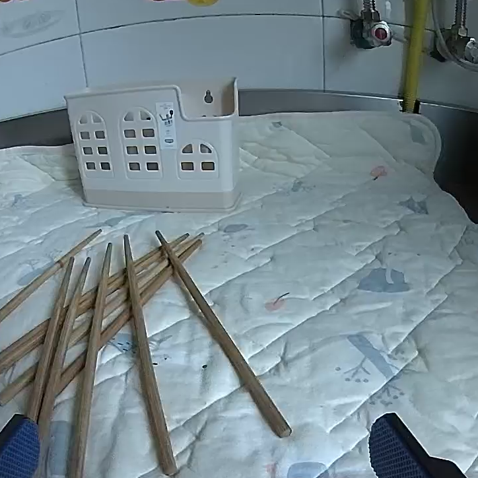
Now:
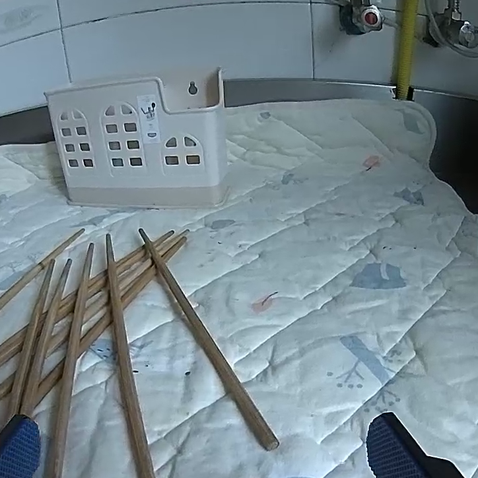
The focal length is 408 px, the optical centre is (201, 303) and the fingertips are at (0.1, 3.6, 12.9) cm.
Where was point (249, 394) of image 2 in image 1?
[263, 386]
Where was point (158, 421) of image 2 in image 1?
[176, 410]
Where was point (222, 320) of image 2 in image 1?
[237, 318]
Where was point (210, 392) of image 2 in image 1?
[226, 384]
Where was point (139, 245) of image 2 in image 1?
[156, 246]
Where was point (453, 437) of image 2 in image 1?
[453, 429]
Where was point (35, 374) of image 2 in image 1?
[58, 364]
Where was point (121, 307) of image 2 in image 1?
[140, 304]
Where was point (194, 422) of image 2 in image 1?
[211, 411]
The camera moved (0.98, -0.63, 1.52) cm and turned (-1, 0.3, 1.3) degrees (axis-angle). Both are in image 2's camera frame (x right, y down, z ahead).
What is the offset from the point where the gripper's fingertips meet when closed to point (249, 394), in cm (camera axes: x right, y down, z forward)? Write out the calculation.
In image 1: (263, 386)
Lens distortion: small
Without the rotation = (263, 386) rotated by (1, -0.3, -1.3) degrees = (262, 377)
Shift in y = 377 - 394 = -17 px
Pixels from centre = 377 - 303 = 74 px
Depth = (focal length * move down - pixels from centre * move ahead) / shift = (408 * (-0.63) - 74 * 1.52) / (-17) = (-257.04 - 112.48) / (-17) = -369.52 / (-17) = 21.7 cm
Right of the camera = (x - centre x) * depth / focal length = (249 - 201) * 21.7 / 408 = 2.6 cm
Down from the camera = (y - centre y) * depth / focal length = (394 - 303) * 21.7 / 408 = 4.8 cm
Offset = (right, down, depth) - fingertips = (2.6, 4.8, 21.7) - (0.1, 3.6, 12.9) = (2.5, 1.2, 8.8) cm
Between the fingers? no
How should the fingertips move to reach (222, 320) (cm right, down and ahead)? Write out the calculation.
In image 1: (237, 318)
Lens distortion: small
Without the rotation = (237, 318) rotated by (1, -0.3, -1.3) degrees = (235, 310)
Shift in x = 235 - 222 = 13 px
Pixels from centre = 235 - 201 = 34 px
Depth = (focal length * move right - pixels from centre * move ahead) / shift = (408 * 0.98 - 34 * 1.52) / 13 = (399.84 - 51.68) / 13 = 348.16 / 13 = 26.8 cm
Right of the camera = (x - centre x) * depth / focal length = (222 - 201) * 26.8 / 408 = 1.4 cm
Down from the camera = (y - centre y) * depth / focal length = (320 - 303) * 26.8 / 408 = 1.1 cm
Offset = (right, down, depth) - fingertips = (1.4, 1.1, 26.8) - (0.1, 3.6, 12.9) = (1.3, -2.5, 13.9) cm
Between the fingers? no
